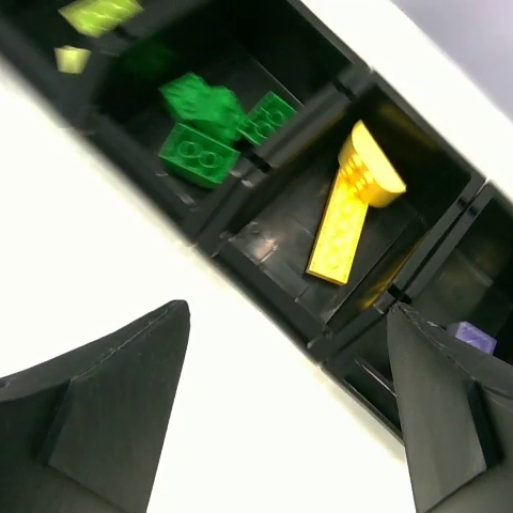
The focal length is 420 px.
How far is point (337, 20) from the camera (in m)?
0.410
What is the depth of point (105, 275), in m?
0.290
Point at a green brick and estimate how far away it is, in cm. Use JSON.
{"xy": [193, 157], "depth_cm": 30.1}
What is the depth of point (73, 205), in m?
0.296
